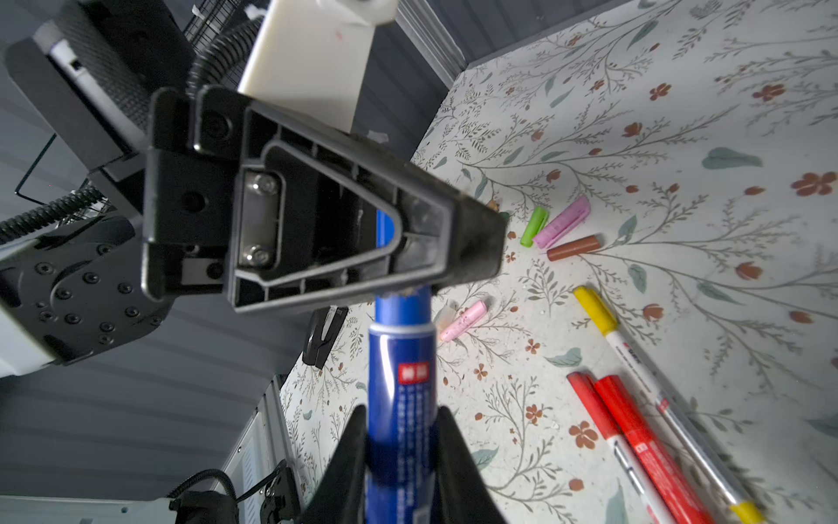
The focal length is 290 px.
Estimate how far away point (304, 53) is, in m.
0.11
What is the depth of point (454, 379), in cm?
29.8
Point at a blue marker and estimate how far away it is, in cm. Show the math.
Position in the image: (394, 391)
Edge pixels: (368, 404), (436, 405)
Size in pixels = √((436 − 368)² + (405 − 404)²) = 68 px
Physical size ≈ 1.7 cm
Depth = focal length × physical size / size in pixels = 290 × 1.7 / 68 = 7.2 cm
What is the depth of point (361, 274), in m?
0.07
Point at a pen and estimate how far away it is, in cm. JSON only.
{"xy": [737, 499], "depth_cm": 14.3}
